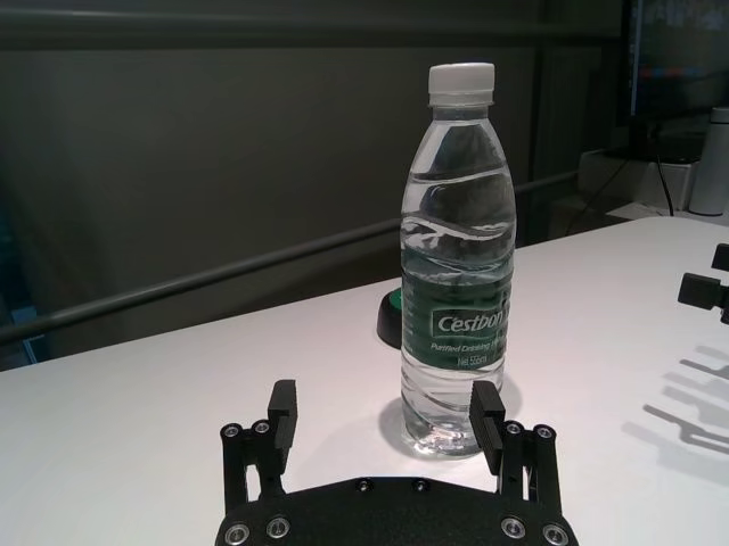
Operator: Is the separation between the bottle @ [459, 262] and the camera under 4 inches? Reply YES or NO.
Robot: NO.
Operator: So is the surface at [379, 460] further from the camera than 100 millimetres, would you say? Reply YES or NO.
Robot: YES.
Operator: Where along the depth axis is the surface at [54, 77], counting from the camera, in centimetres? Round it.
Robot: About 69 centimetres.
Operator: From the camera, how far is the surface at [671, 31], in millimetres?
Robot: About 867 millimetres.
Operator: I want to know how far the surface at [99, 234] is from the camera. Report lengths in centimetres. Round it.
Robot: About 80 centimetres.
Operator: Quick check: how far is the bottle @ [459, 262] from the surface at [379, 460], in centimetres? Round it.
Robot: About 14 centimetres.
